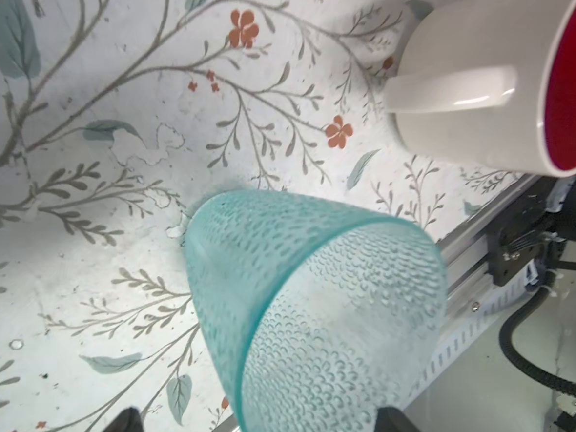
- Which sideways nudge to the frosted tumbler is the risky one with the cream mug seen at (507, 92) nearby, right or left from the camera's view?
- Right
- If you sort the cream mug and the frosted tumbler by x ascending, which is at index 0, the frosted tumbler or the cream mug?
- The frosted tumbler
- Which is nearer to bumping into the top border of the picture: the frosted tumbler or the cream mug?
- The cream mug
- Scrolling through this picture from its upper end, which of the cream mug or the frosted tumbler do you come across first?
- The cream mug
